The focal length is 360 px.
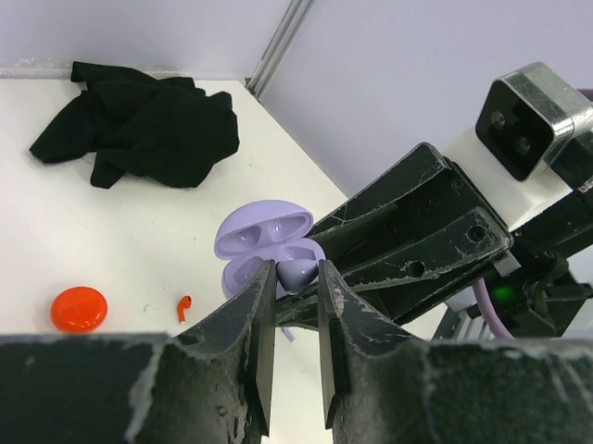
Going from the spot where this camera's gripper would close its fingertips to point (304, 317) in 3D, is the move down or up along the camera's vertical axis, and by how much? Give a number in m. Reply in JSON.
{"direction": "down", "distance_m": 0.030}

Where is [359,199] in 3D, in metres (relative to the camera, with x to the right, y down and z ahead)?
(0.031, -0.012, 0.195)

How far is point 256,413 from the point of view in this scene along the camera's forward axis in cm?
7.1

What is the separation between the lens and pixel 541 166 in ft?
0.553

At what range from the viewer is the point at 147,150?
47.9 centimetres

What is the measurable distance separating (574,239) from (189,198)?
0.468 meters

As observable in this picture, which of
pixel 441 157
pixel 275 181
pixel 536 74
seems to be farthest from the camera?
pixel 275 181

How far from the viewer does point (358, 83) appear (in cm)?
78.3

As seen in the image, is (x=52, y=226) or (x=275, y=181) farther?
(x=275, y=181)

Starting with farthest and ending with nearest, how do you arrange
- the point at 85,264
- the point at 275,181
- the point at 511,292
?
the point at 275,181
the point at 85,264
the point at 511,292

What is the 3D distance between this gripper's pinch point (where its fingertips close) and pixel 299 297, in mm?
25

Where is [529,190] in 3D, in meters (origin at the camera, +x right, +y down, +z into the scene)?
(0.113, -0.016, 0.178)

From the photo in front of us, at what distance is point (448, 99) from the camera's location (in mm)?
692

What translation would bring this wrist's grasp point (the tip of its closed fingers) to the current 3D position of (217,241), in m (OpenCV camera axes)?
(-0.035, -0.010, 0.010)

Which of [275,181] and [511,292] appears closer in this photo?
[511,292]

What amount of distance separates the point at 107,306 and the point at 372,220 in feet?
1.012

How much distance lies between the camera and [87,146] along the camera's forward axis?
18.87 inches

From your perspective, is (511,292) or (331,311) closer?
(331,311)

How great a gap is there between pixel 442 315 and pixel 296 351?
1.198 feet

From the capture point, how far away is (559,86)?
0.516 feet

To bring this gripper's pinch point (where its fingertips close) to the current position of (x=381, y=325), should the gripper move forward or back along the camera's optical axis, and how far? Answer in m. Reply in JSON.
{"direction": "back", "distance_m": 0.066}

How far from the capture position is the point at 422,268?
174 mm

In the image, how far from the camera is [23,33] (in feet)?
1.573

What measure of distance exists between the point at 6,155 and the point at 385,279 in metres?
0.483

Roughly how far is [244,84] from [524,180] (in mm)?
832

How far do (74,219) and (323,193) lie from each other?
0.460m

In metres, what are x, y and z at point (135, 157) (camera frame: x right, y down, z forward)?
(-0.217, -0.083, 0.469)
